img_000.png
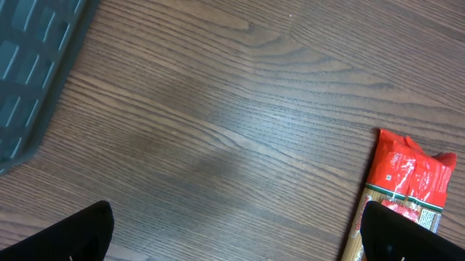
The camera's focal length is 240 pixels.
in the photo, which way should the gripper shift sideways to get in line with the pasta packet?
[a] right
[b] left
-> a
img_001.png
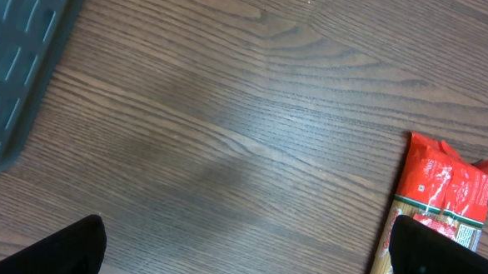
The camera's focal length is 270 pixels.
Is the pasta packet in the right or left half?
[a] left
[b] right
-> b
